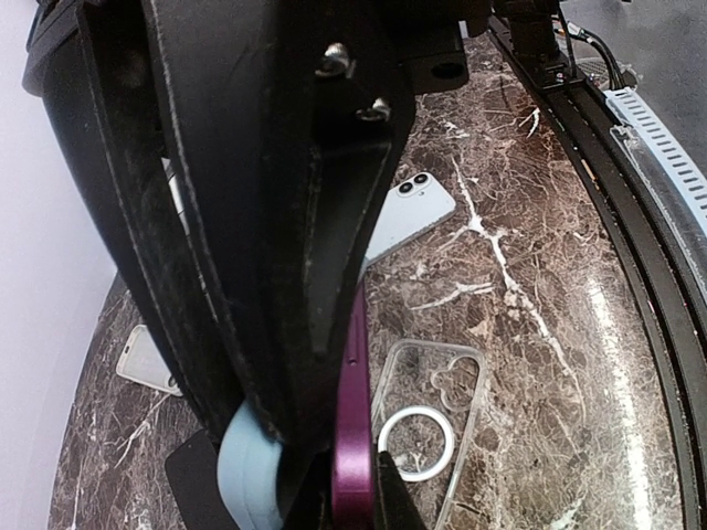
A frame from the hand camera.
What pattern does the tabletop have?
It has a brown marbled pattern with pale veins.
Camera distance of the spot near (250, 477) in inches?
I'd say 2.3 inches.
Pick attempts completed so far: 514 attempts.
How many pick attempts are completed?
514 attempts have been completed so far.
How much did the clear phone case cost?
Can't tell from the photo.
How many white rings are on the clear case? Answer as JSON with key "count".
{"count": 1}
